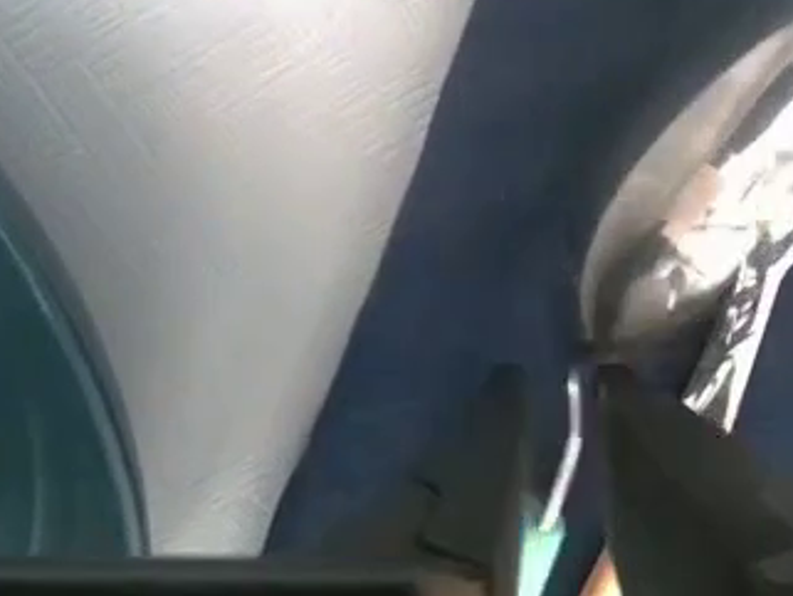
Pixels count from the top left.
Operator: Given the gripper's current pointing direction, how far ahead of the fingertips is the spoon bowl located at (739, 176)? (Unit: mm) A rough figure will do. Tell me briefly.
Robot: About 10 millimeters.
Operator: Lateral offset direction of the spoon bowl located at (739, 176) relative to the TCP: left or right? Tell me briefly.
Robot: Pretty sure it's right.
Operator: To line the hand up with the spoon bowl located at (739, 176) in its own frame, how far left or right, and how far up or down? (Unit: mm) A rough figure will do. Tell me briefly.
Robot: Move 24 millimeters right and 28 millimeters up.
